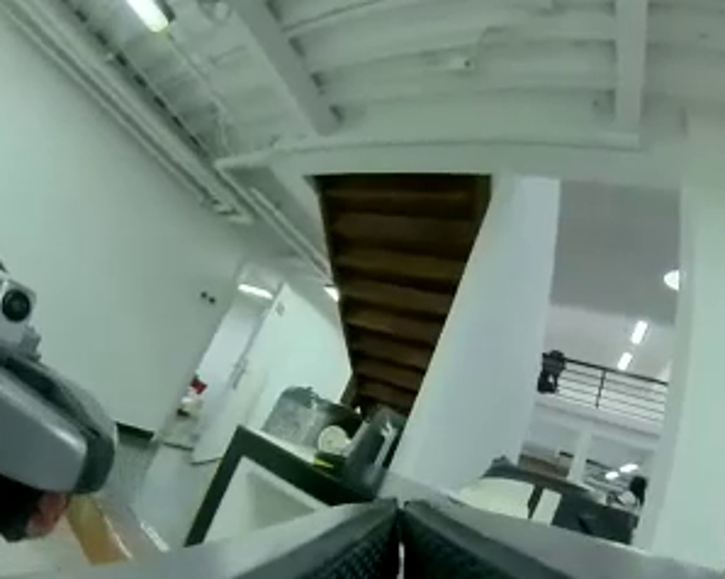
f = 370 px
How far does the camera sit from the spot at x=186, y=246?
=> about 3.88 metres
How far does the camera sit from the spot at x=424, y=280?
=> about 2.78 metres
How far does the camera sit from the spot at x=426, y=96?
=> about 1.98 metres
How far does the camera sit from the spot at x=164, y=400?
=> about 3.92 metres
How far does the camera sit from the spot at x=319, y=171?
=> about 2.64 metres
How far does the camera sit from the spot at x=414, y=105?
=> about 2.08 metres
